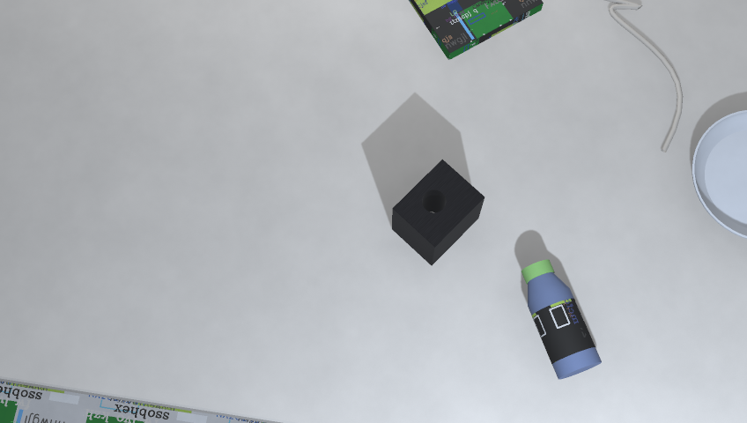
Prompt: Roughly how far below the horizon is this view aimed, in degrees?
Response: 72°

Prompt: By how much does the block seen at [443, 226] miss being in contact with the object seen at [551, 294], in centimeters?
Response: 7.0 cm

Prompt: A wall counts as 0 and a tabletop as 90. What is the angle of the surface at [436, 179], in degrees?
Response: 90°

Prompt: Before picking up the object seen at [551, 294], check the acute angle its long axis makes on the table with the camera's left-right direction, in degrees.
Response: 70°

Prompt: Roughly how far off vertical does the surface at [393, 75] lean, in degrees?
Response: 90°

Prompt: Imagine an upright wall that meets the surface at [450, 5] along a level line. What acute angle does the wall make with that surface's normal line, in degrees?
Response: 0°

